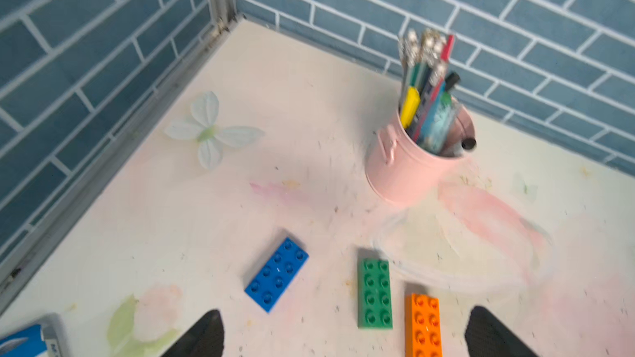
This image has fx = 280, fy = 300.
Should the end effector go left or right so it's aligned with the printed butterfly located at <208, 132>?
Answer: left
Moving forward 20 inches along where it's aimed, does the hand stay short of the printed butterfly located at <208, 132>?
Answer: no
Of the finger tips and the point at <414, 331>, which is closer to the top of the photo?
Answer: the finger tips
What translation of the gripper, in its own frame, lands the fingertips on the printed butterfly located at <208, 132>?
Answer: 7.4 inches left, then 2.3 inches down, then 11.4 inches forward
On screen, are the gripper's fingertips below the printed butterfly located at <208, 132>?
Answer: yes
